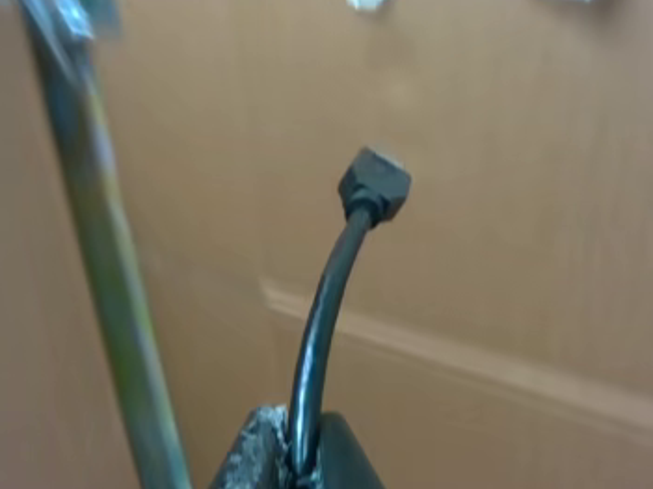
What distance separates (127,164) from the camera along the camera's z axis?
645 millimetres

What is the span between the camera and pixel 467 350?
18.34 inches

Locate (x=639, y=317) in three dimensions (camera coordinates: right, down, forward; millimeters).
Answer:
(191, 44, 375)

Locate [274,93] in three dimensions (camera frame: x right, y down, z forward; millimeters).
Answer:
(-42, -120, 476)

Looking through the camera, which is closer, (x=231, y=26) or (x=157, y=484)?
(x=231, y=26)

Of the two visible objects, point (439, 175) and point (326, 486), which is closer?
point (326, 486)

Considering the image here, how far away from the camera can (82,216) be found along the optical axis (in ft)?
2.168

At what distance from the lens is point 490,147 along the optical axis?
1.266 feet

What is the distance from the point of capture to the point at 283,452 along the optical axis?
0.079 metres

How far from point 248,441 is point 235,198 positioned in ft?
1.602

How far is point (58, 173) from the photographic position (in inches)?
24.67

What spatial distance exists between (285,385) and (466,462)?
0.200 meters

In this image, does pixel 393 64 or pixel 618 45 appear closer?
pixel 618 45

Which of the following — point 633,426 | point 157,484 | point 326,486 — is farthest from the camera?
point 157,484

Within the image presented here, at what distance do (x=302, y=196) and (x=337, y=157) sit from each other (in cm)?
5.6

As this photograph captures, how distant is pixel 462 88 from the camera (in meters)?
0.380

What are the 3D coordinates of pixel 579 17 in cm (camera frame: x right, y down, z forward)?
(13.7, -12.3, 32.5)

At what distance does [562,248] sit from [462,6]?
0.534ft

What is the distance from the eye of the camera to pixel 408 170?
1.409ft

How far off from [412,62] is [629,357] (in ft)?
0.772

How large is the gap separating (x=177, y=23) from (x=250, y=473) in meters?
0.504

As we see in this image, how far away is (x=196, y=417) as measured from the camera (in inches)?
31.09

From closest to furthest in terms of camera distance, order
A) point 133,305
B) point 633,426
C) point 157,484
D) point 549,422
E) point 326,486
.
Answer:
point 326,486 < point 633,426 < point 549,422 < point 133,305 < point 157,484
